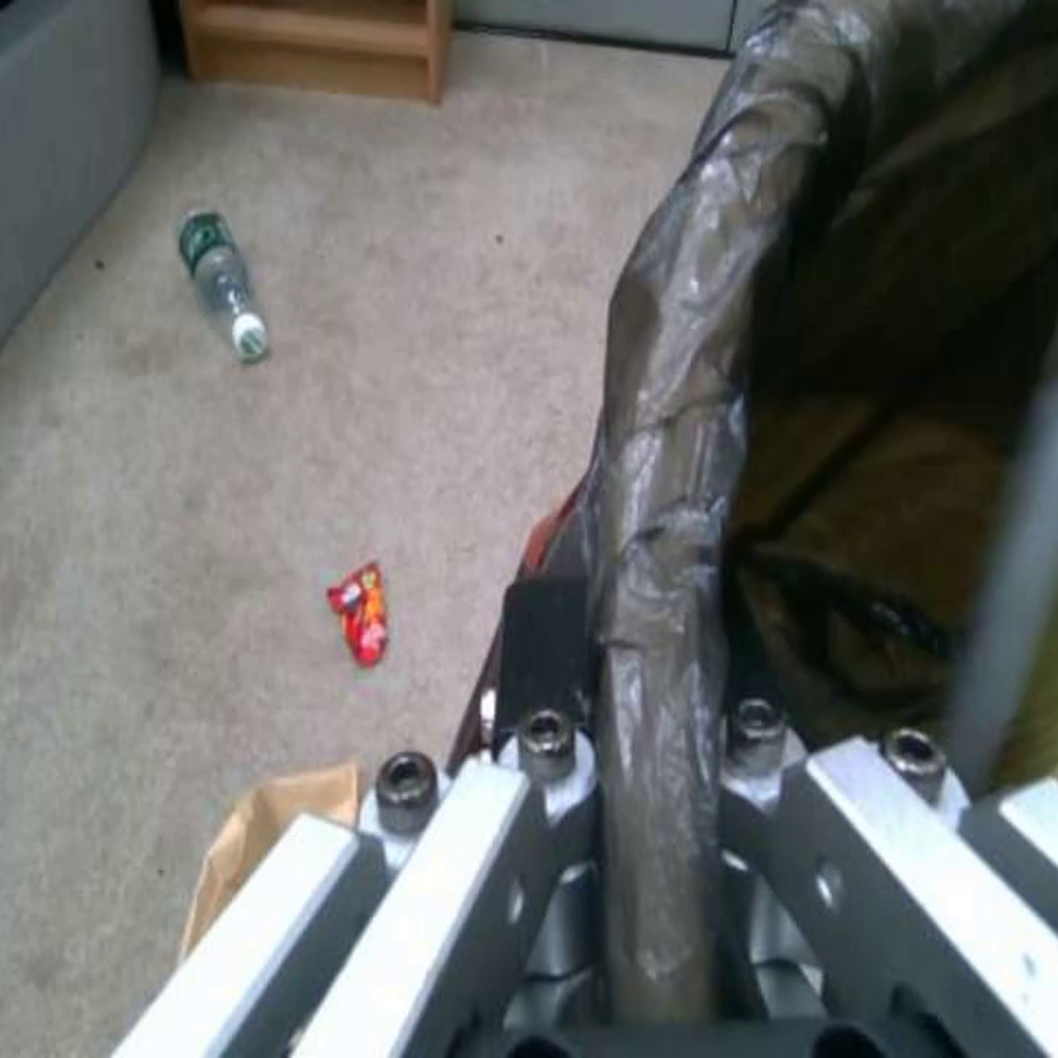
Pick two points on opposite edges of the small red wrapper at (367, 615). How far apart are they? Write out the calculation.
Actual size ≈ 6.5 cm
Endpoints: (350, 576), (384, 651)
Apparent size = √((384 − 350)² + (651 − 576)²) = 82 px
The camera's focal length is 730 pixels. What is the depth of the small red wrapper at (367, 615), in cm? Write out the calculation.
Distance from the camera = focal length × actual size ÷ apparent size = 730 × 6.5 ÷ 82 = 57.9 cm
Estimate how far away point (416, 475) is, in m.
0.722
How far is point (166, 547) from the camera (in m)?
0.636
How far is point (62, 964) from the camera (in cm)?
44.0
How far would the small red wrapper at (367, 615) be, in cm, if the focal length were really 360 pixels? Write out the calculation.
Distance from the camera = focal length × actual size ÷ apparent size = 360 × 6.5 ÷ 82 = 28.5 cm
